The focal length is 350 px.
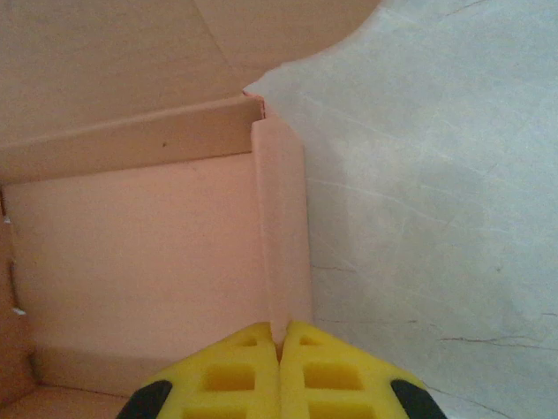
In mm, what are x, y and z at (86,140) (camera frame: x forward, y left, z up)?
(124, 70, 25)

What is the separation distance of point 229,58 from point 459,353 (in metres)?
0.12

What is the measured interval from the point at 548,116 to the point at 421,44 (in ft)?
0.13

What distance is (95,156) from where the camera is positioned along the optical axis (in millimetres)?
135

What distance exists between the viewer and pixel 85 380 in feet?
0.50

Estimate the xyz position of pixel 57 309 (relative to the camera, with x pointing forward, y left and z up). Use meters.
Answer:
(0.156, 0.101, -0.046)

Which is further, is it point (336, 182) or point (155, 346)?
point (155, 346)

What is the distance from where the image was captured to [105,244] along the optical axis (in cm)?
14.8

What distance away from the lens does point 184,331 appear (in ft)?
0.45

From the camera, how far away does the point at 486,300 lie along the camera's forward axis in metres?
0.10

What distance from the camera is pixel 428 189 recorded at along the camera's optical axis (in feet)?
0.35

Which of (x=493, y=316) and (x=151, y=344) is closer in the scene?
(x=493, y=316)

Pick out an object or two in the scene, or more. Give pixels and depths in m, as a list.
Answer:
- box floor (138, 255): 0.143 m

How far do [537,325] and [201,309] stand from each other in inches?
4.31

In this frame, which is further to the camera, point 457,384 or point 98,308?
point 98,308

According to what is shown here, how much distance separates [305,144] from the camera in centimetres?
12.0

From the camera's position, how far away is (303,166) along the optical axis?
0.12 metres
